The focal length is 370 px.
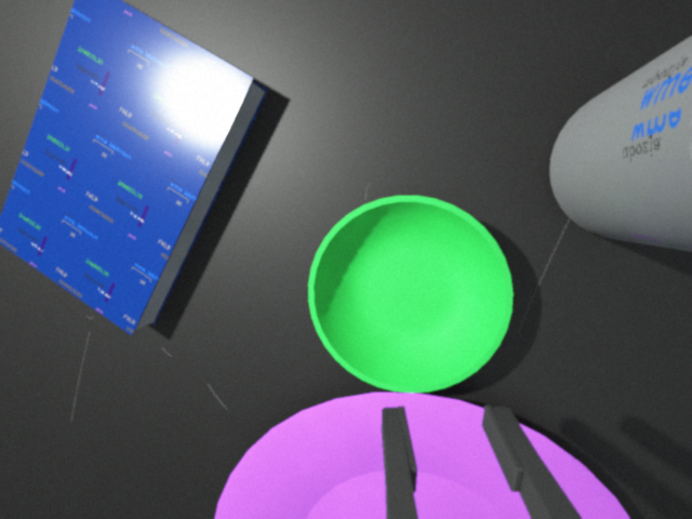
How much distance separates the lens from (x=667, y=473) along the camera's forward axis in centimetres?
20.0

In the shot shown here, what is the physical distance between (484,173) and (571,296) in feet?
0.26

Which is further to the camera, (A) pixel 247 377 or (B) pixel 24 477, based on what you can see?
(B) pixel 24 477

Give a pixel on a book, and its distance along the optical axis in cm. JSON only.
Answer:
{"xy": [125, 159], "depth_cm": 21.5}

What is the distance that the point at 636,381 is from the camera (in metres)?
0.20

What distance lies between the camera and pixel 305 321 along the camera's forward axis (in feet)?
0.75

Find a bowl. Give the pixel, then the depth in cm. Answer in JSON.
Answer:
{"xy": [410, 294], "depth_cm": 21.0}

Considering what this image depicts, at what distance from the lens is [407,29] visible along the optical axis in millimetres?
195

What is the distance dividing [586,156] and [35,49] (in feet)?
1.07

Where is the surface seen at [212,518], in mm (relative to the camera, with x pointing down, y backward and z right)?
(185, -264, -95)

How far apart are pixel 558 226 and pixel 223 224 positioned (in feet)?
0.63

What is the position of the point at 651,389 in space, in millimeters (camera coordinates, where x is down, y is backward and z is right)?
(69, -196, 161)

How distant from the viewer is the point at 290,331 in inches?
9.15

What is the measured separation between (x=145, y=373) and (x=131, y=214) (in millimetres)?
114

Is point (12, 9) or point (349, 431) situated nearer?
point (349, 431)

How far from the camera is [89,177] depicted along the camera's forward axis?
22.2cm

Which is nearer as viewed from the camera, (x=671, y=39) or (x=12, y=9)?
(x=671, y=39)

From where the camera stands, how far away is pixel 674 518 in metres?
0.20

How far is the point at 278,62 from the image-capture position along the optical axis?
211 mm
